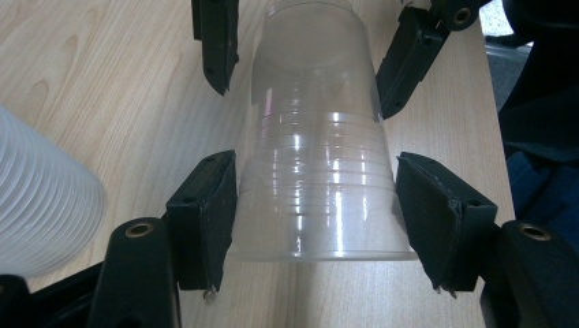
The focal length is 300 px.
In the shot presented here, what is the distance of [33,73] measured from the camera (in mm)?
230

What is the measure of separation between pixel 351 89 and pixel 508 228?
0.192 ft

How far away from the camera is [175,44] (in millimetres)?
248

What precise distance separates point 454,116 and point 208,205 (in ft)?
0.700

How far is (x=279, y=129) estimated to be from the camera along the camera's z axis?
9.3cm

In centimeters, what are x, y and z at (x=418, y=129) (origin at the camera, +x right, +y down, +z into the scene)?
(9.4, -2.6, 21.6)

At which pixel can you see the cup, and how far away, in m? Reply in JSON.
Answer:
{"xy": [317, 205], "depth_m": 0.080}

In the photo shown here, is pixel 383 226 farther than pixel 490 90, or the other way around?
pixel 490 90

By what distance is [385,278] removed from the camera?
169 mm

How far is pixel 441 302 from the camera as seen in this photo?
0.537ft

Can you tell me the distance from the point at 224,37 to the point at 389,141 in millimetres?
144

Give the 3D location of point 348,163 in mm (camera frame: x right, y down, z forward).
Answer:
(17, 0, 86)

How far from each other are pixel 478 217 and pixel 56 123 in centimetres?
25.6

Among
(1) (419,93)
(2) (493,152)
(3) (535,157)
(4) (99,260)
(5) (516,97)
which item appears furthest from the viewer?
(5) (516,97)

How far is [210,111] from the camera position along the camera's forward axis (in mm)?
218

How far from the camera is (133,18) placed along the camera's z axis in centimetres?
26.0

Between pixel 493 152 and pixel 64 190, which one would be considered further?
pixel 493 152

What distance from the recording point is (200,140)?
207 mm
